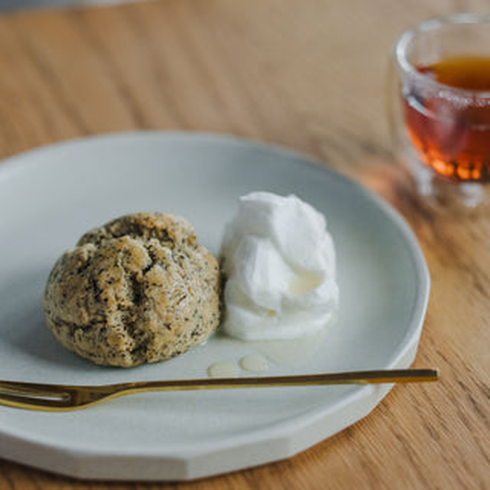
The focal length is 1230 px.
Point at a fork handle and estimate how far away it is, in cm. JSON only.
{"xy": [287, 380], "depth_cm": 37.7}
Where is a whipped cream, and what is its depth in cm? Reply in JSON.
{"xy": [277, 270], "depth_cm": 41.0}
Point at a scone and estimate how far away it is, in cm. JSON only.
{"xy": [133, 291], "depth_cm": 39.4}
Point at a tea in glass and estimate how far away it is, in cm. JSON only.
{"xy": [476, 104], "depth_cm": 44.4}
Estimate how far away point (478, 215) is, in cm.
47.3
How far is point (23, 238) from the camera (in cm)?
45.6
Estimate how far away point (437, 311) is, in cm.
42.2
